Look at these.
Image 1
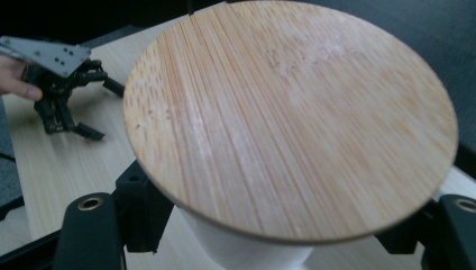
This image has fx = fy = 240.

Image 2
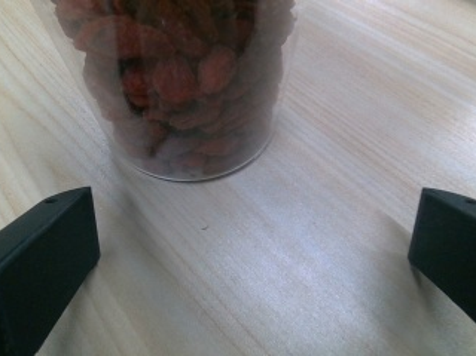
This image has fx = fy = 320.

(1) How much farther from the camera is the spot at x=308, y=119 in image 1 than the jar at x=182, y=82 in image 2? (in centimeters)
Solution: 2.7
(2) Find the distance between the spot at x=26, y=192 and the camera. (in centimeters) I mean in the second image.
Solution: 6.5
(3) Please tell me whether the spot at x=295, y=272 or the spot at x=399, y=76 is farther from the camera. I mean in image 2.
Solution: spot at x=399, y=76
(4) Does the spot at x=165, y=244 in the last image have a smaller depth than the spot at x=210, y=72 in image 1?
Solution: Yes.
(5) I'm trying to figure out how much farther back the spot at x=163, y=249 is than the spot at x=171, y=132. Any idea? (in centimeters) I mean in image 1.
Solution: 22.0
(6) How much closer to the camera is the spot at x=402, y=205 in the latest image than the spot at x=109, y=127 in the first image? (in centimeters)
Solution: 32.9
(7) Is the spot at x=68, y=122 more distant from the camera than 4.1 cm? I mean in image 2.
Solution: Yes.
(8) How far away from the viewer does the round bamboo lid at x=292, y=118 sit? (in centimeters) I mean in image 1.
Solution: 7.2
